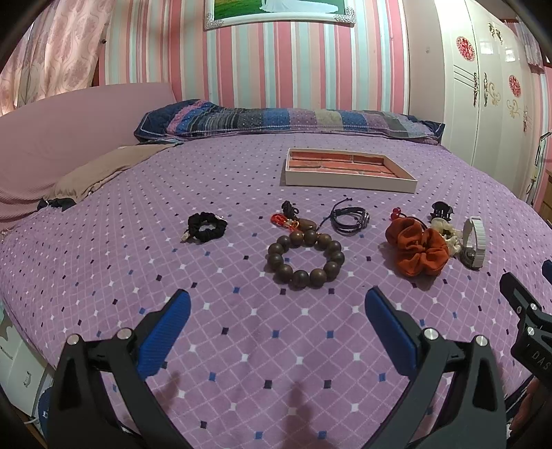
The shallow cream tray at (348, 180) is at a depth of 456 millimeters.
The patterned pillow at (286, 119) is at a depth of 1180 millimeters.
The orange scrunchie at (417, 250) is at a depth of 219 millimeters.
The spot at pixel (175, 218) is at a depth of 359 millimeters.
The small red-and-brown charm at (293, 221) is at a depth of 335 millimeters.
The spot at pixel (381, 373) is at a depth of 140 millimeters.
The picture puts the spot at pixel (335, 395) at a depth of 132 millimeters.
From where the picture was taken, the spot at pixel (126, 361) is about 46 millimeters away.
